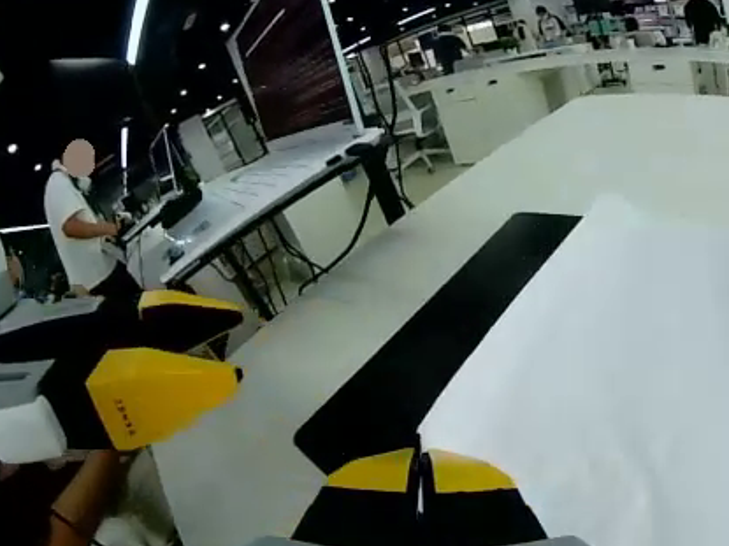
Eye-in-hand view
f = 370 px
<question>Say the depth of the page at pixel x=680, y=373. Give it in mm. A rough figure will do. Just the number.</question>
<answer>141</answer>
<question>Say the depth of point x=649, y=492. Give it in mm. A rough figure will do. Just the number.</question>
<answer>104</answer>
<question>Say the depth of point x=350, y=264. Give it in mm. A rough figure will do. Just the number.</question>
<answer>451</answer>
<question>Say the depth of point x=336, y=288. Give it in mm. A rough figure will do. Just the number.</question>
<answer>410</answer>
<question>Say the depth of point x=311, y=106. Give it in mm. A rough figure will do. Just the number.</question>
<answer>416</answer>
<question>Say the depth of point x=547, y=436. Give it in mm. A rough figure will do. Just the number.</question>
<answer>159</answer>
